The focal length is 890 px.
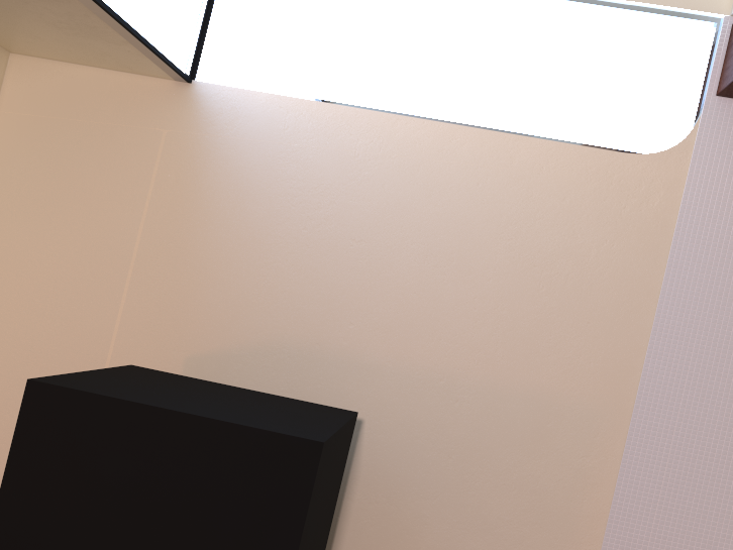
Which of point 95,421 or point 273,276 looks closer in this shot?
point 95,421

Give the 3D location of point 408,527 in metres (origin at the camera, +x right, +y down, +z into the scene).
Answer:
(0.17, 0.99, 3.52)

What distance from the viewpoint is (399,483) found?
11.6 feet

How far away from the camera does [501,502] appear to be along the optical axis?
3.48m

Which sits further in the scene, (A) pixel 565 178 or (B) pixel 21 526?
(A) pixel 565 178

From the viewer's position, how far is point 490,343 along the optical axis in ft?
11.5

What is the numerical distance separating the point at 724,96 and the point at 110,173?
97.1 inches

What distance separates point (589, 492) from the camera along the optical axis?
3.44m

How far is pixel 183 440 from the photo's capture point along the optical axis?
248 centimetres

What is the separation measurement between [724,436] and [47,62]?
10.2 ft

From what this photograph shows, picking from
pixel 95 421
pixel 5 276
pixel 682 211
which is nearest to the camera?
pixel 95 421

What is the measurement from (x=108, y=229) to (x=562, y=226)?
1842 millimetres

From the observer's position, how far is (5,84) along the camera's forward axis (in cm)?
380

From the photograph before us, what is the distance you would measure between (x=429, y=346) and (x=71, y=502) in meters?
1.52

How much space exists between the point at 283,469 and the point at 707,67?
2.32 metres

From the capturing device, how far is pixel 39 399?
8.28 ft

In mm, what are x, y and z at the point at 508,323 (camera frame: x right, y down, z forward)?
(554, 190, 3494)

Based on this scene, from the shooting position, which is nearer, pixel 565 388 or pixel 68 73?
pixel 565 388

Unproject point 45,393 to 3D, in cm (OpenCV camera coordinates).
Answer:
(-91, 33, 252)

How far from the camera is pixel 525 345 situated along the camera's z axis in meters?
3.48

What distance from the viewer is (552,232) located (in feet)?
11.5

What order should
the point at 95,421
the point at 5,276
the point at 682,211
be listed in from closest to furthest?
the point at 95,421 < the point at 682,211 < the point at 5,276

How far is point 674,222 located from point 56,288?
8.20ft
